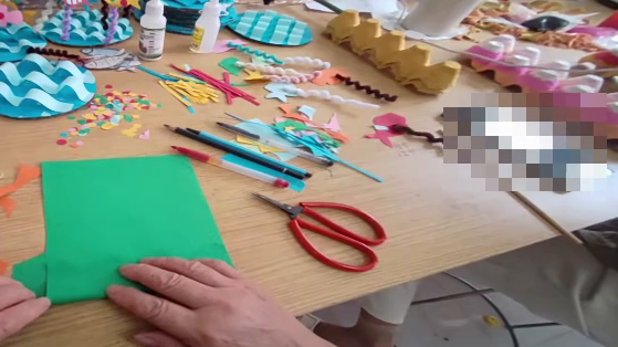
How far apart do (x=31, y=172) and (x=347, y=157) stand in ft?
1.077

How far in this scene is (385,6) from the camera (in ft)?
2.650

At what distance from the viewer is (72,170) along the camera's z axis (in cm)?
26.8

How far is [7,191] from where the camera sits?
0.740 ft

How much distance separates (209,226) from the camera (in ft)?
0.953

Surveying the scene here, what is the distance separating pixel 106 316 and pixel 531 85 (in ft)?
2.275

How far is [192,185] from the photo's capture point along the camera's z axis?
313 millimetres

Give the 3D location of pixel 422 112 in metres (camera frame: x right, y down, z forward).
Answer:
(0.132, -0.105, 0.546)

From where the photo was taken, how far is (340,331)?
96.7cm

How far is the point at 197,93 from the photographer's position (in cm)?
41.5

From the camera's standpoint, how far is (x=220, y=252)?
27.9 centimetres

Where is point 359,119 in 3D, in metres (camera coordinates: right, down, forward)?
(0.054, -0.089, 0.491)

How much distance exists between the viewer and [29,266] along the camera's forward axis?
0.200 metres

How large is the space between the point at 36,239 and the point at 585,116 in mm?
820

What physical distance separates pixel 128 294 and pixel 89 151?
18.6 centimetres

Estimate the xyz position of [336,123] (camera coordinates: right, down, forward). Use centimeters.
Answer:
(2.8, -8.1, 46.9)
